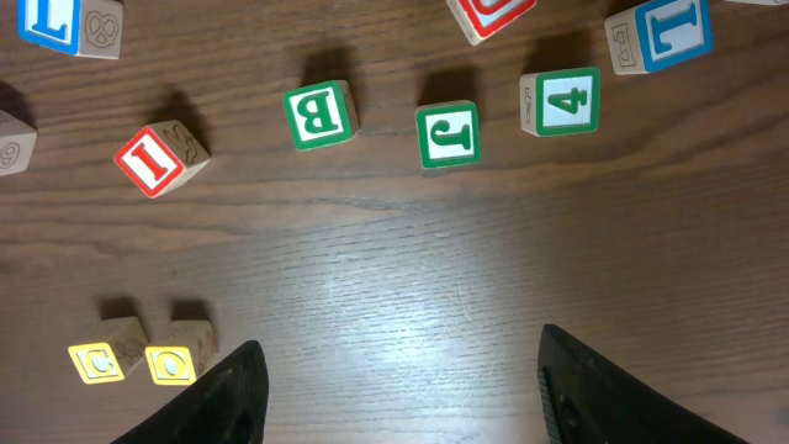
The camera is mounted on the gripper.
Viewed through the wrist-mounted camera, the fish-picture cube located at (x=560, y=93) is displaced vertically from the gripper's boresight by 47 millimeters up.
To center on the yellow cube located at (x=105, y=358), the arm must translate left.
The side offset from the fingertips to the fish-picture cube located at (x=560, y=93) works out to 81 millimeters right.
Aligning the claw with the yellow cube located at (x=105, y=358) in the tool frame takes 186 millimeters left and 118 millimeters down.
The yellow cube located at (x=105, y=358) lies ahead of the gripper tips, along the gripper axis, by 124 millimeters.
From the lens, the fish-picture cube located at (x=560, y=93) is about 191 millimeters away.
